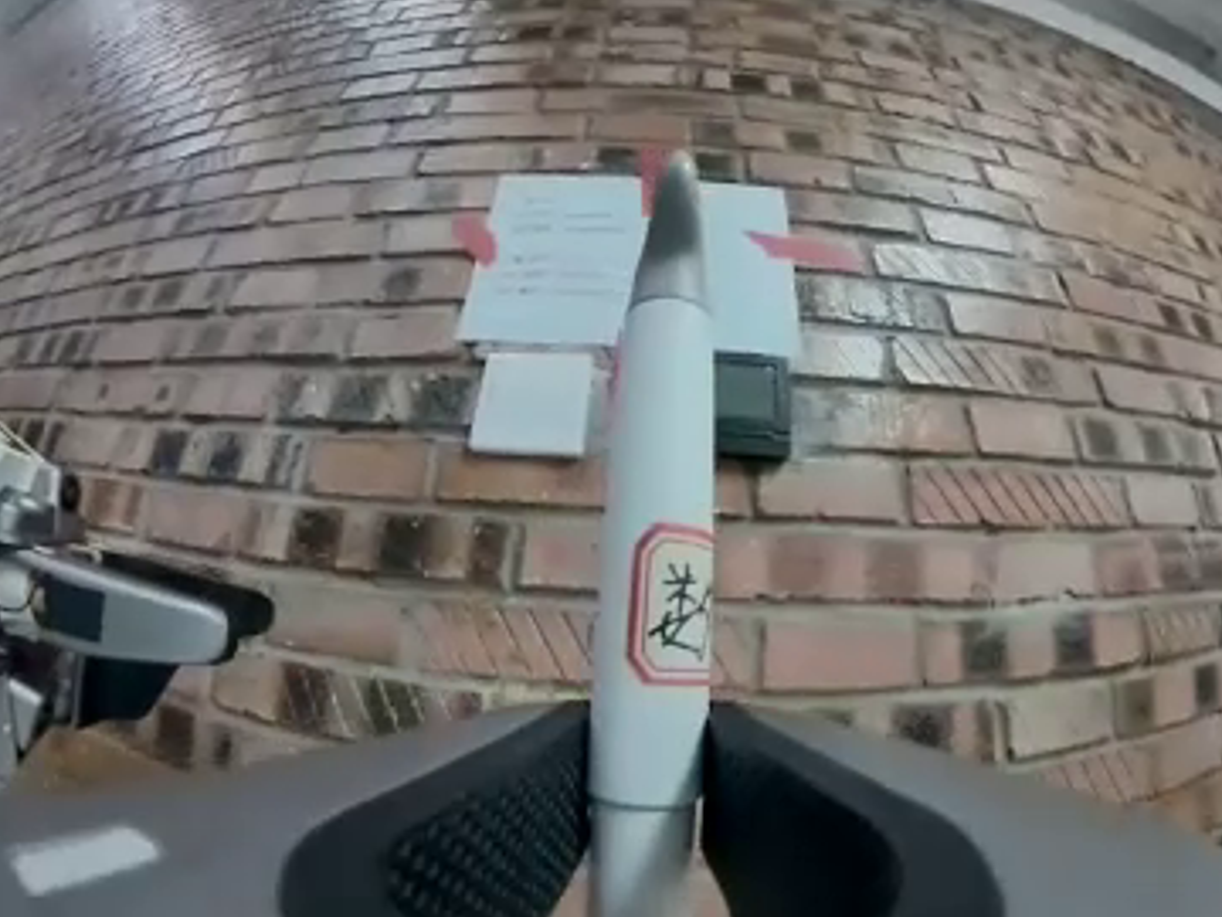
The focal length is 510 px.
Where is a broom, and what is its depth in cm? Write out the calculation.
Pixel: (650, 511)
Opposite edges: (592, 704), (708, 710)
Size in pixels = √((708 - 592)² + (710 - 704)²) = 116 px
True size ≈ 2.3 cm
Distance from the camera = focal length · true size / size in pixels = 510 · 2.3 / 116 = 10.1 cm
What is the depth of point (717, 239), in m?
0.46
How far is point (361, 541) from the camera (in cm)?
35.7
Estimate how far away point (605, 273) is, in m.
0.45
